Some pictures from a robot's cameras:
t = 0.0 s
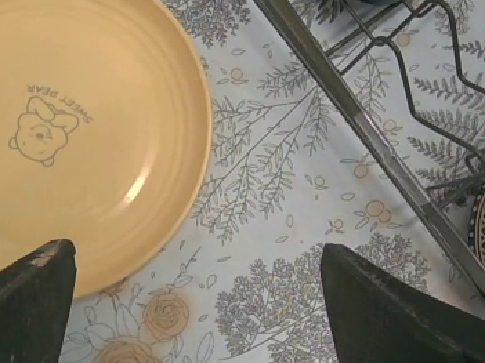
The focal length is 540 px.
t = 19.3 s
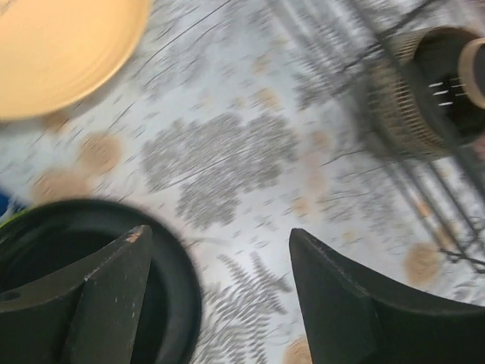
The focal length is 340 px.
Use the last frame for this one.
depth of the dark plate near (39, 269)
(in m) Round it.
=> 0.21
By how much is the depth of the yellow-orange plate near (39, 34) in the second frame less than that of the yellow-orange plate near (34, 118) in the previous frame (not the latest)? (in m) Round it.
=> 0.09
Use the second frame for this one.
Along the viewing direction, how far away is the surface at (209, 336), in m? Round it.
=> 0.26
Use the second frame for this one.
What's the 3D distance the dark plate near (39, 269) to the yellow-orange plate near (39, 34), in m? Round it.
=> 0.16
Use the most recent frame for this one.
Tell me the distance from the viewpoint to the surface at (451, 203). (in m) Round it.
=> 0.35
